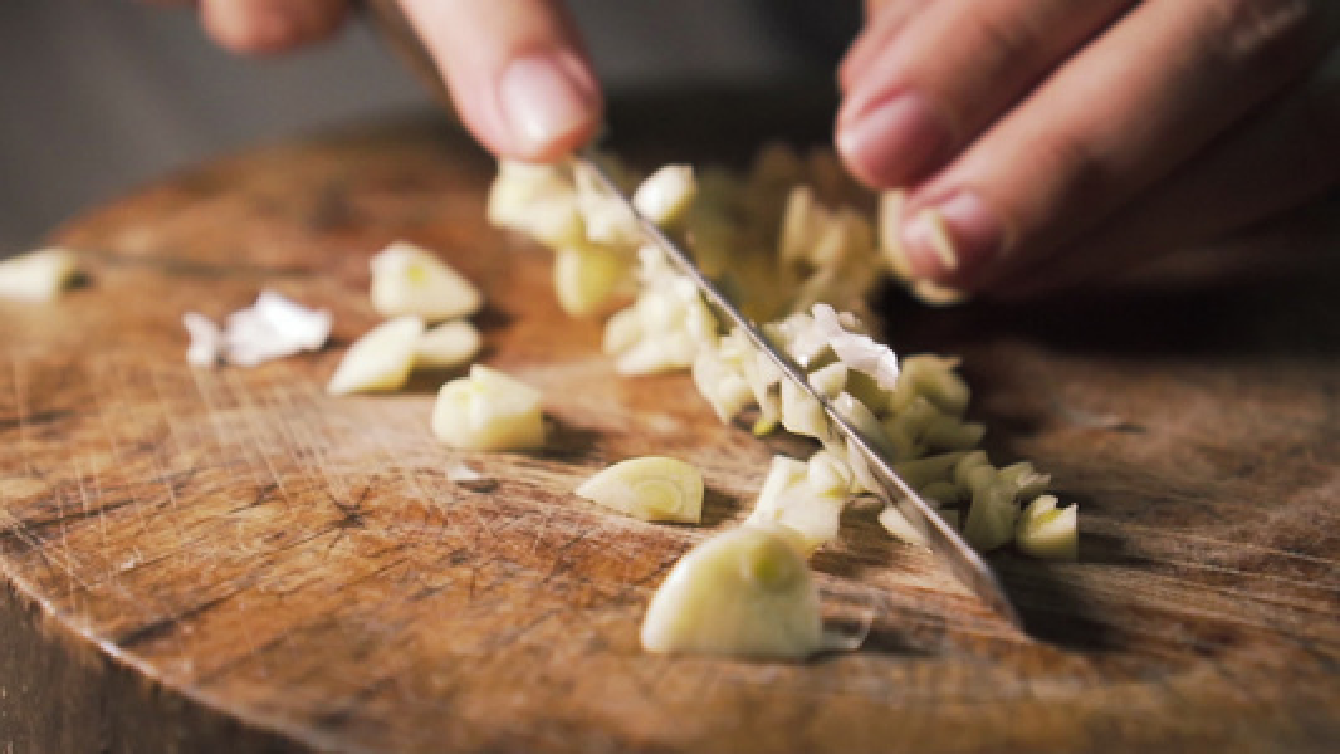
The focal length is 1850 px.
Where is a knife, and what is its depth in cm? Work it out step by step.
Pixel: (838, 423)
Opposite edges: (582, 152), (1019, 624)
Span in pixels = sqrt((1019 - 582)^2 + (624 - 152)^2) = 643 px
Actual span ≈ 8.2 cm
Depth = focal length * actual span / span in pixels = 1850 * 8.2 / 643 = 23.6 cm
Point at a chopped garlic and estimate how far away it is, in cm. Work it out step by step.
Pixel: (737, 599)
Opposite edges: (647, 614), (815, 589)
Span in pixels = sqrt((815 - 647)^2 + (614 - 589)^2) = 170 px
Actual span ≈ 2.0 cm
Depth = focal length * actual span / span in pixels = 1850 * 2.0 / 170 = 21.8 cm
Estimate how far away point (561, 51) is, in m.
0.30
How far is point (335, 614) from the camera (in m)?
0.23
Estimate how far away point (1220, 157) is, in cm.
31.8
